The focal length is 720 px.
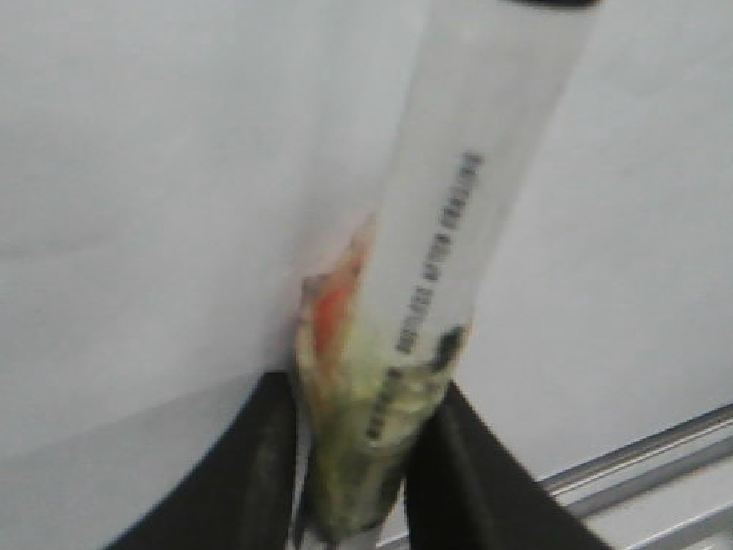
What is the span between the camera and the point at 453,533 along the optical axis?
83 mm

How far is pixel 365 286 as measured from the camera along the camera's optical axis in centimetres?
9.0

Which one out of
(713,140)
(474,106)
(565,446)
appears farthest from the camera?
(565,446)

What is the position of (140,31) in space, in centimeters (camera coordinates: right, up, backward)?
(-2.6, 2.8, -8.1)

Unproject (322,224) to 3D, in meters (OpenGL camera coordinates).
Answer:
(-0.007, 0.008, -0.109)

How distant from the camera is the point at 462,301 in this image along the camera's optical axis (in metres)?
0.089

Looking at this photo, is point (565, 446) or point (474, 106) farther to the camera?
point (565, 446)

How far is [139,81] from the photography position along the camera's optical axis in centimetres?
8.4

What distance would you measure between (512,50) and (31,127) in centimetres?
5.6

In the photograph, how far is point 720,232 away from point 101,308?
116 mm

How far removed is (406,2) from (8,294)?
0.214 ft

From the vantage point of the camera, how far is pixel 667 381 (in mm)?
180

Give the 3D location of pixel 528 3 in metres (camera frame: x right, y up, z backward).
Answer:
(0.014, 0.024, -0.064)

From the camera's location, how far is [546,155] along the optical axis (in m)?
0.115

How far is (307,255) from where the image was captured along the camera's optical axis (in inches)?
4.42

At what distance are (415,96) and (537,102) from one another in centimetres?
1.2

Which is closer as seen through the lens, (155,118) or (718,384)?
(155,118)

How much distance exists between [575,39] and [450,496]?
0.169 feet

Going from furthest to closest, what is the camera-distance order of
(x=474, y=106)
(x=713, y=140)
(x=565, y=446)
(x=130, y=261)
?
(x=565, y=446) → (x=713, y=140) → (x=130, y=261) → (x=474, y=106)

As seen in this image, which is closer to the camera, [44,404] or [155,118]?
[155,118]

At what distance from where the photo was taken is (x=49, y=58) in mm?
79

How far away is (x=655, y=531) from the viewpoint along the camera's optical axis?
0.782ft

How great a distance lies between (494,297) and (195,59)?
72 millimetres
